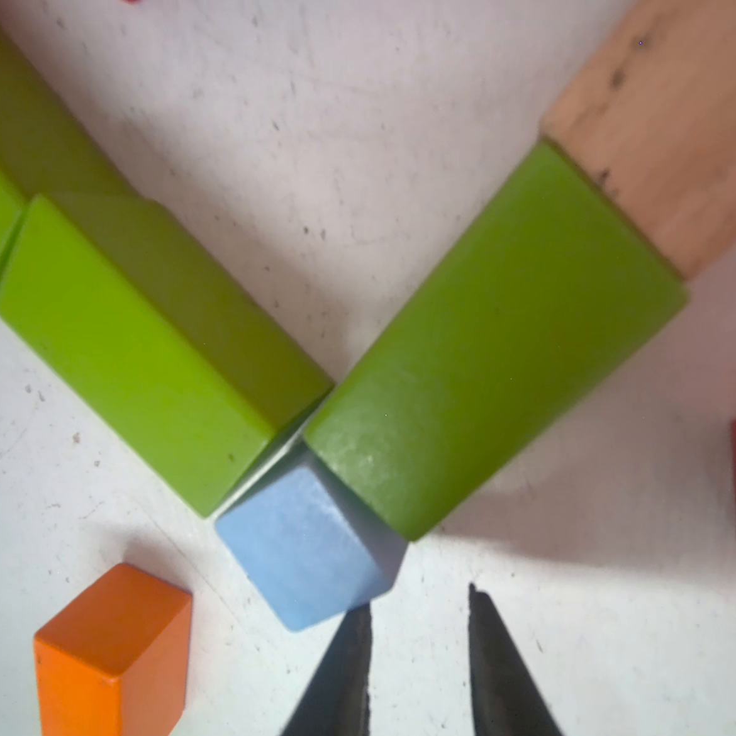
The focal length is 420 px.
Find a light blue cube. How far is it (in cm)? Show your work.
Location: (304, 555)
Edge pixels: (253, 486), (365, 604)
Size in the image = √((365 - 253)² + (604 - 486)²) = 163 px
Physical size ≈ 3.1 cm
Depth = focal length × physical size / size in the image = 420 × 3.1 / 163 = 8.0 cm
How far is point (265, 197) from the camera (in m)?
0.096
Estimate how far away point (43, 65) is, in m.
0.099
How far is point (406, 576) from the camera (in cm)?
12.2
